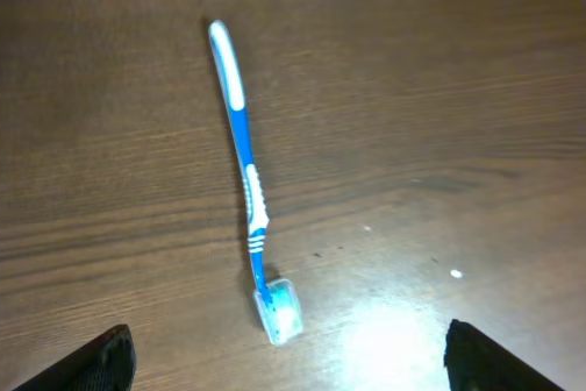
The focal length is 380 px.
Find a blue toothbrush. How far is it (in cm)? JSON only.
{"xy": [278, 307], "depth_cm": 22.5}
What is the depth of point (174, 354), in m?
0.23
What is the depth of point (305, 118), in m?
0.23
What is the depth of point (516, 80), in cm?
26.5
